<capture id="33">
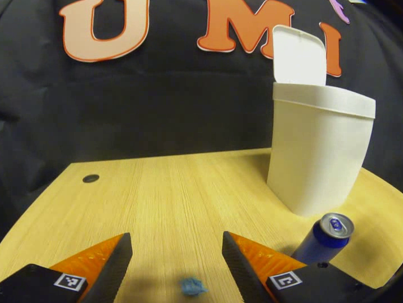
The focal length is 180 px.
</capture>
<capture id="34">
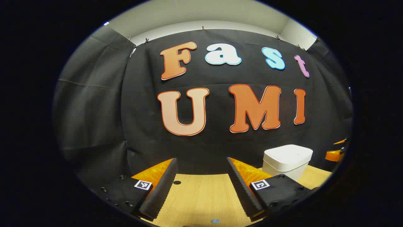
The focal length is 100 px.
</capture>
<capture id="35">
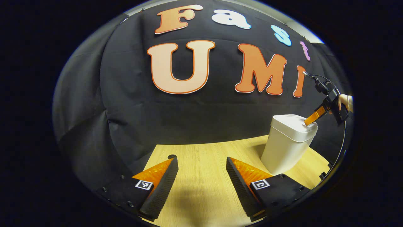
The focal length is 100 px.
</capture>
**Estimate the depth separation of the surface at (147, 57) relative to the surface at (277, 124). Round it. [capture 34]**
About 9 cm.

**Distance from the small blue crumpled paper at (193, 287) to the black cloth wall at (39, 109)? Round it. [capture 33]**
About 71 cm.

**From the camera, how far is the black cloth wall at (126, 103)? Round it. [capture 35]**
About 43 cm.

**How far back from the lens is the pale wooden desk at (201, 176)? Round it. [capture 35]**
About 43 cm.

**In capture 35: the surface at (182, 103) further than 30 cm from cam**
Yes.

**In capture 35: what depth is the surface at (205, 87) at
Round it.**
About 49 cm.

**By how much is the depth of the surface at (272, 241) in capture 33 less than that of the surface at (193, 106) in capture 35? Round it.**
25 cm.

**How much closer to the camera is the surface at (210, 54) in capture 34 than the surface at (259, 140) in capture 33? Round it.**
18 cm.

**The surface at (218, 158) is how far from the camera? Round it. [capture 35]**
About 57 cm.

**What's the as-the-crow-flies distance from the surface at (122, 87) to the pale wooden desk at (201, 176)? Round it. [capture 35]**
About 65 cm.

